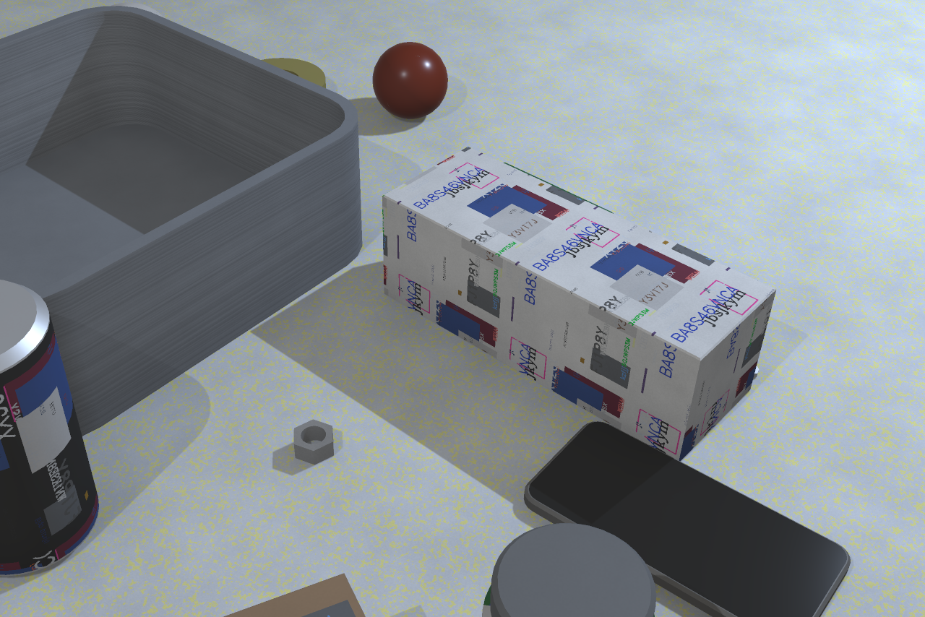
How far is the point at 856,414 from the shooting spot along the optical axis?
1.935 feet

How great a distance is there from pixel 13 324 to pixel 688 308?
12.09 inches

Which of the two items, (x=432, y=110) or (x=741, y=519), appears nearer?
(x=741, y=519)

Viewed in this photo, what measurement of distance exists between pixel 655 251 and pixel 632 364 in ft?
0.228

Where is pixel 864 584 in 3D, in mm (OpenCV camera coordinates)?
(183, 125, 503)

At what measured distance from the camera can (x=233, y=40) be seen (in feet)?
3.014

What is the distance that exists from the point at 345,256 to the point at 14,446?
268mm

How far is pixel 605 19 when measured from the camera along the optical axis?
38.25 inches

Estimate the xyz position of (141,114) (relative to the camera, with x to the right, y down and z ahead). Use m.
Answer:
(-0.231, -0.139, 0.795)

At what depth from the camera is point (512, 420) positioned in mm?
579

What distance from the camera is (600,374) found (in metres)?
0.565

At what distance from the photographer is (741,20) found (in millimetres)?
977

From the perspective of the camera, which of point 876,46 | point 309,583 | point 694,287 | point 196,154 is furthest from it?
point 876,46

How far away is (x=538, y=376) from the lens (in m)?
0.598

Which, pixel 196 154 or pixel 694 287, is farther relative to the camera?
pixel 196 154

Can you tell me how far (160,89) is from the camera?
770 mm

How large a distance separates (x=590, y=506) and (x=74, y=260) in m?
0.353
